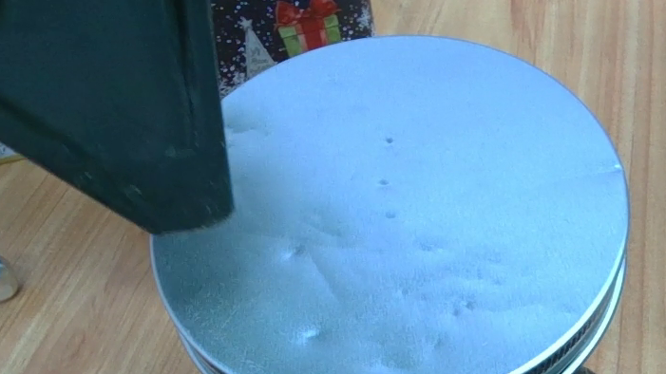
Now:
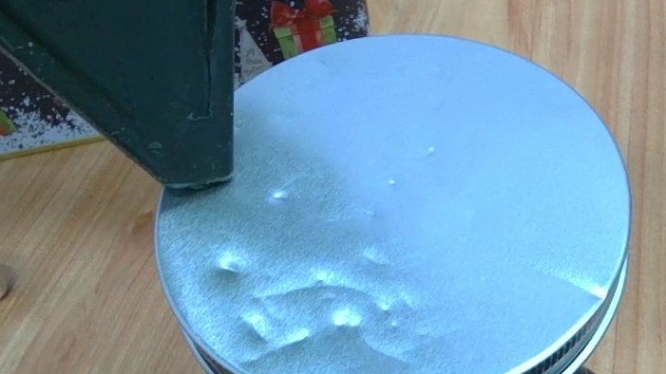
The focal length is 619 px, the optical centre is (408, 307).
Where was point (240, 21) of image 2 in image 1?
[246, 22]
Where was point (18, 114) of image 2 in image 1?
hidden
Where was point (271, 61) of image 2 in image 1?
[276, 60]
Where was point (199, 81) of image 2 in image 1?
moved
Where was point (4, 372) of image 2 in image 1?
[15, 369]
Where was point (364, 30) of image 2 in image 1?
[368, 29]
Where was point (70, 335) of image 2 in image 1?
[80, 332]
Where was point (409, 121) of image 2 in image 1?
[413, 114]
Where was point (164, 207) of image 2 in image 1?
moved
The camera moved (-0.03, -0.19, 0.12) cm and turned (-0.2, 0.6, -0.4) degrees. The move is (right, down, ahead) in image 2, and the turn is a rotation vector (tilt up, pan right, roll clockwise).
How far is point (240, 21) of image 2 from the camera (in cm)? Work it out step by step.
In image 1: (246, 22)
Lens distortion: small
Without the rotation = (246, 22) rotated by (0.2, -0.6, 0.4) degrees = (241, 17)
Disparity in y = 17 - 21 = -4 px, too small to triangulate
Depth ≈ 18.8 cm
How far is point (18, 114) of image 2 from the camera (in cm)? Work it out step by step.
In image 1: hidden, so can't triangulate
Depth ≈ 20.0 cm
